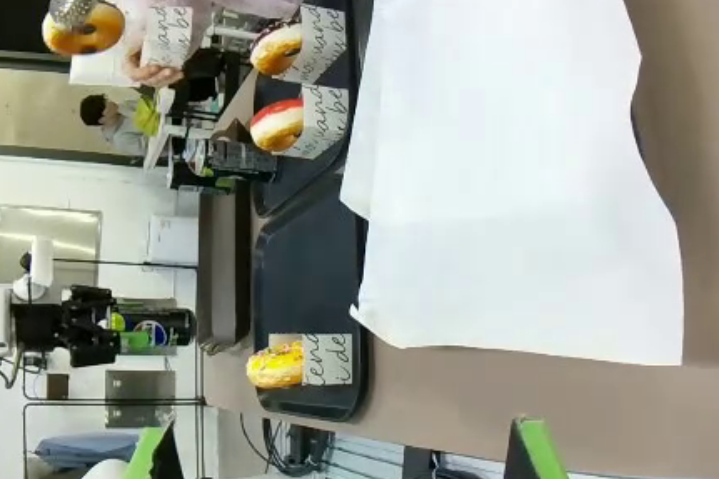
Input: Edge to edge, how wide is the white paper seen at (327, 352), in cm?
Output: ~4.6 cm
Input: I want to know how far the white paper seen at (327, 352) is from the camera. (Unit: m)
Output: ~0.599 m
